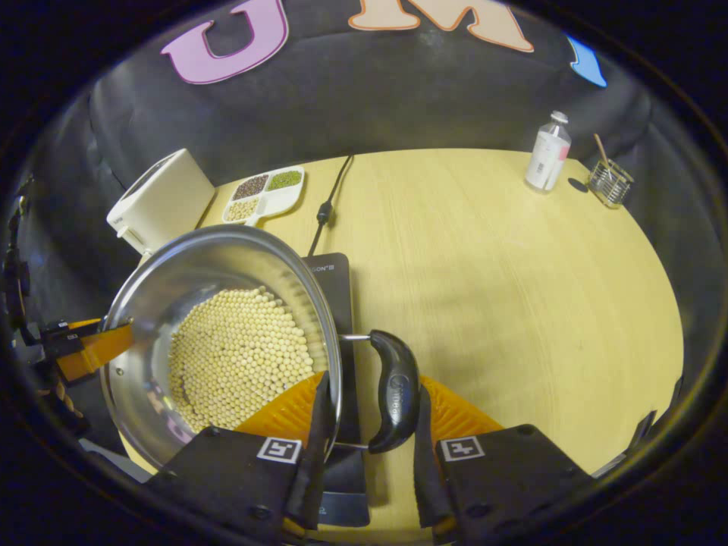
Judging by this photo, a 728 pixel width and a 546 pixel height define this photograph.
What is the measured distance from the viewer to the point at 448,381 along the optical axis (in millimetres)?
217

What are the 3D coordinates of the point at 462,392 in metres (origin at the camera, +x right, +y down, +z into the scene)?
(0.101, 0.138, 0.207)

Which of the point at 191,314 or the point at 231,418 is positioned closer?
the point at 231,418

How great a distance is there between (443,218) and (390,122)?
26.9 centimetres

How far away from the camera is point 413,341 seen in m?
0.247

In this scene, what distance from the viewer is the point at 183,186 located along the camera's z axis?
337 millimetres

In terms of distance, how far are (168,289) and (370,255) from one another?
0.258 meters

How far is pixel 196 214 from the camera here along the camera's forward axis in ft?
1.245

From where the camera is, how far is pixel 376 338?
134 millimetres

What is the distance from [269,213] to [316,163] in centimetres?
19.7

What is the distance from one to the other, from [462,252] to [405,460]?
0.951 ft

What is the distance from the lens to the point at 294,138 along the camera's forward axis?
1.376 feet

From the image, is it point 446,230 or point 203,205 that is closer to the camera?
point 446,230

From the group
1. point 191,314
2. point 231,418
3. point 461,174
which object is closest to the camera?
point 231,418

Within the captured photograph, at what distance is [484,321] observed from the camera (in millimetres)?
247

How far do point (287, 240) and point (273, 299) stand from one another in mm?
149

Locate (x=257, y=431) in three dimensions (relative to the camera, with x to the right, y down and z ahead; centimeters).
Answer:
(-4.5, 7.5, 7.4)

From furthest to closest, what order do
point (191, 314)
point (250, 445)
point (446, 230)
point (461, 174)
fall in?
point (461, 174), point (446, 230), point (191, 314), point (250, 445)

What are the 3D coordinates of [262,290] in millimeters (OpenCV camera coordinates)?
(-103, 20, 231)

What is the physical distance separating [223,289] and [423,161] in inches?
17.23

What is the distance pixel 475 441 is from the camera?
60 mm

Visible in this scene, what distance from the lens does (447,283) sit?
0.281m

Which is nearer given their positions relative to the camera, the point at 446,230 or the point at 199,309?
the point at 199,309
